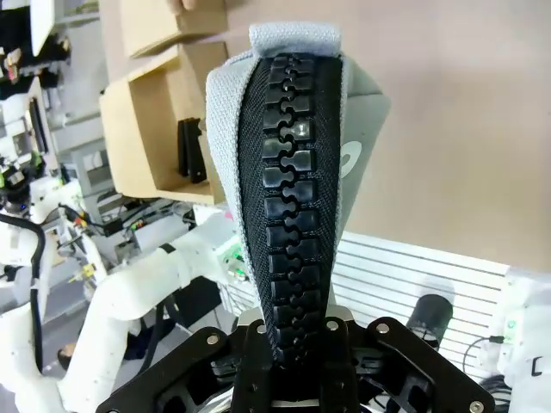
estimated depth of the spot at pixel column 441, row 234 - 34 cm
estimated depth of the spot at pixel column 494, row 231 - 29 cm
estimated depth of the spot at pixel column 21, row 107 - 382 cm
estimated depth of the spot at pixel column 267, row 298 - 8 cm
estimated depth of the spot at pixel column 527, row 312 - 37 cm
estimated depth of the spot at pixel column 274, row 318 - 8 cm
